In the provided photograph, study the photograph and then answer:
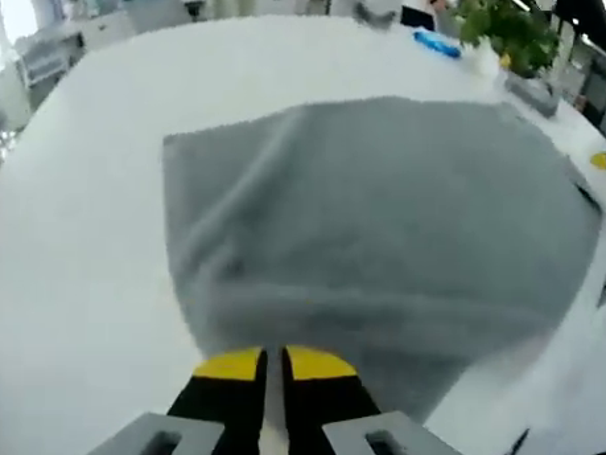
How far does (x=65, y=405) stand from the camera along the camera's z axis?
0.104 metres

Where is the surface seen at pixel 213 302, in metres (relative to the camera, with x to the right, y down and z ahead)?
(-0.057, 0.048, 0.169)

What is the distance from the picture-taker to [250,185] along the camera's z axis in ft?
0.765

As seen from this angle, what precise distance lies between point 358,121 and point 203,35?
603mm

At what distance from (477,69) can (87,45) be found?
8.987ft

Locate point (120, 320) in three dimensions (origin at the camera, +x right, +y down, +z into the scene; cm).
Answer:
(-12.0, 6.3, 15.1)

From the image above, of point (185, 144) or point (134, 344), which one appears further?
point (185, 144)

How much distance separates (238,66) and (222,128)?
223 millimetres

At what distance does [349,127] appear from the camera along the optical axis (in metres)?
0.311

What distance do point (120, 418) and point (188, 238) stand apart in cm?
13.8

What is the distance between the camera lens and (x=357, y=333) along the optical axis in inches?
6.45

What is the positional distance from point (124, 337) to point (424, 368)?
0.636 feet

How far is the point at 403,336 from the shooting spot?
164 millimetres

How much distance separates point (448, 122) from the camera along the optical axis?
35.4 centimetres

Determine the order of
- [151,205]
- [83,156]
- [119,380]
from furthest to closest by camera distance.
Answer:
[83,156] > [151,205] > [119,380]

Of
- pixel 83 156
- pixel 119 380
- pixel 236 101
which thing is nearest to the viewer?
pixel 119 380

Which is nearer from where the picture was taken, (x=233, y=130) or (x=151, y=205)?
(x=151, y=205)

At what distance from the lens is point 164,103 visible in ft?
1.098

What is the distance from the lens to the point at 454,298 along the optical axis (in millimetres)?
184

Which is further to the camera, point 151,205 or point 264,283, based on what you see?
point 151,205

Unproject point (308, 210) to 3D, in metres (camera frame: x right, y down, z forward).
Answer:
(0.004, -0.013, 0.224)

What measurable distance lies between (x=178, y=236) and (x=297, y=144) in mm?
148

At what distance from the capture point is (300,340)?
15.9cm
